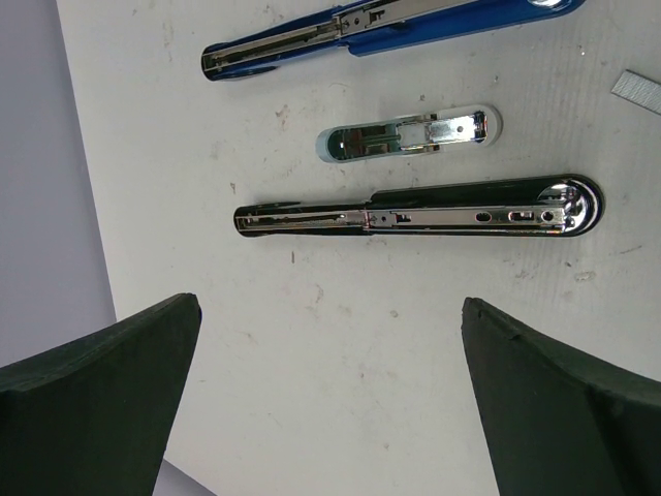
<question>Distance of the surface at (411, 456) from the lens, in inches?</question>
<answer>It's 15.5 inches away.</answer>
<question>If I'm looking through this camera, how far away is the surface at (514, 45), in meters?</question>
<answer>Depth: 0.257 meters.</answer>
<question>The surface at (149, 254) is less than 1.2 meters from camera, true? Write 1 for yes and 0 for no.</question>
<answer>1</answer>
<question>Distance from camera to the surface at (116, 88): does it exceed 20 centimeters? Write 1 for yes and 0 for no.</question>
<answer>1</answer>
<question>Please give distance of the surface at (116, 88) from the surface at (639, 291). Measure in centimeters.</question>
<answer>Roughly 53.4 centimeters.</answer>
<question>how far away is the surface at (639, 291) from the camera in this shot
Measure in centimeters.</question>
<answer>I'd say 25.1 centimeters.</answer>
